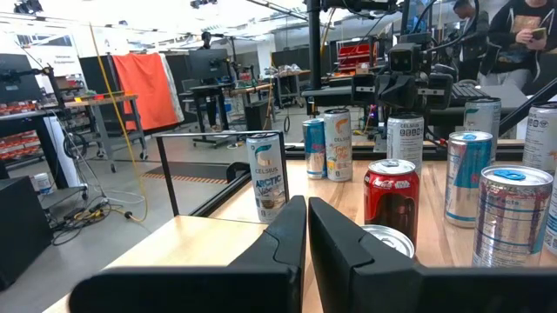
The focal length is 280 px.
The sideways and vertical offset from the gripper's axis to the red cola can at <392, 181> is 4.6 inches right and 3.1 inches down.
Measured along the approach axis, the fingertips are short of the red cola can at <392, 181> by 7.8 inches.
